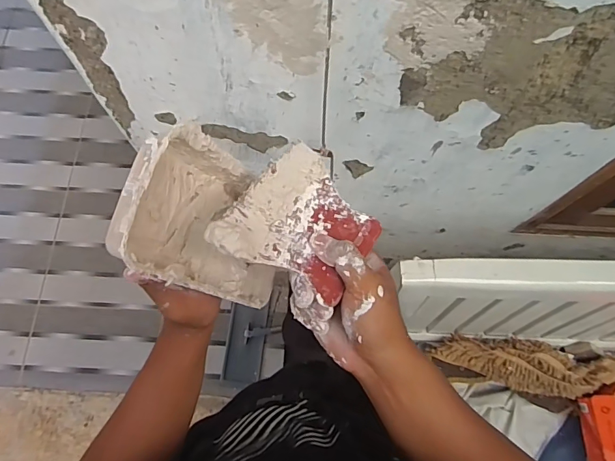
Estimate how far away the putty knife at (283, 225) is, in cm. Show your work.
Opposite edges: (213, 222), (339, 302)
Physical size parallel to the image plane: about 11.6 cm
Apparent size = sqrt((339 - 213)^2 + (302 - 222)^2) = 149 px
Focal length: about 420 px
Distance = focal length * physical size / apparent size = 420 * 11.6 / 149 = 32.7 cm
